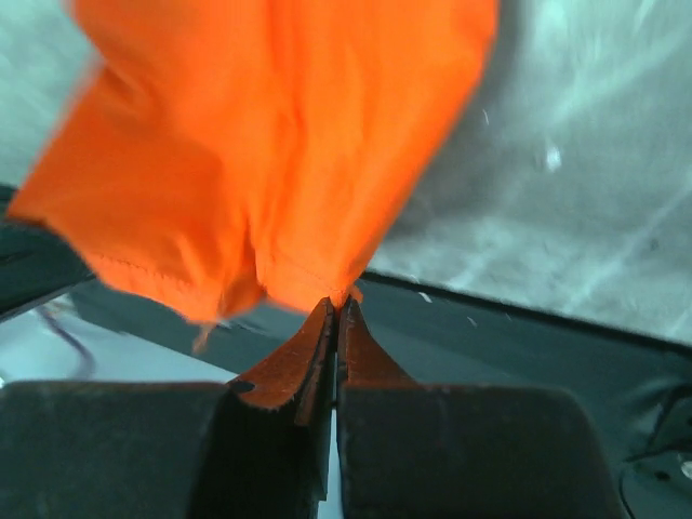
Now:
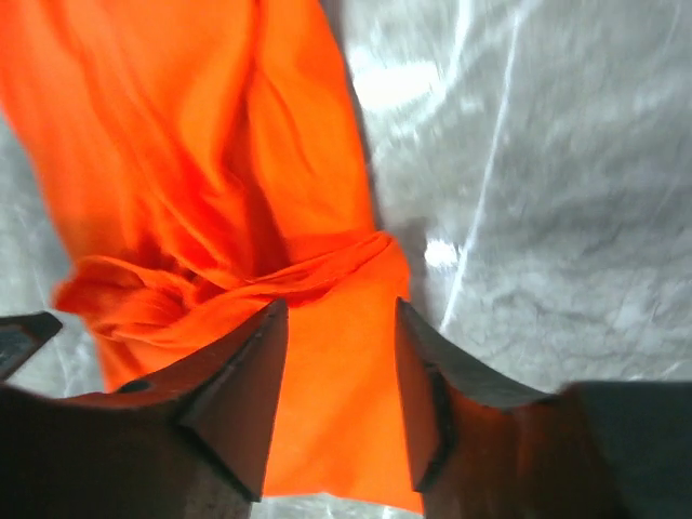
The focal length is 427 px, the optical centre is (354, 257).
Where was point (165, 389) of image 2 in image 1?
on the gripper
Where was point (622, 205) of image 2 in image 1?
out of view
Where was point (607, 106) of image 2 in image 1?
out of view
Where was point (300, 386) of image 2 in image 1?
out of view
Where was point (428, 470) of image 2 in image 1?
on the gripper
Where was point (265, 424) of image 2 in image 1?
on the gripper
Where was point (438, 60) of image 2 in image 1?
out of view
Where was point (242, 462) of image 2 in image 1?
on the gripper
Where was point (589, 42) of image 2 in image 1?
out of view
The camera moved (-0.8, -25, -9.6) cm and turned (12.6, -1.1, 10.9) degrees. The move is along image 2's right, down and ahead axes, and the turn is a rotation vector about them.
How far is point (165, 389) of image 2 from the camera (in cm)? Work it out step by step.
In image 1: it moves with the camera, so can't triangulate
Estimated depth: about 7.3 cm
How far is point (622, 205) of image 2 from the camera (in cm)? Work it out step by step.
In image 1: out of view, so can't triangulate
Estimated depth: about 15.9 cm
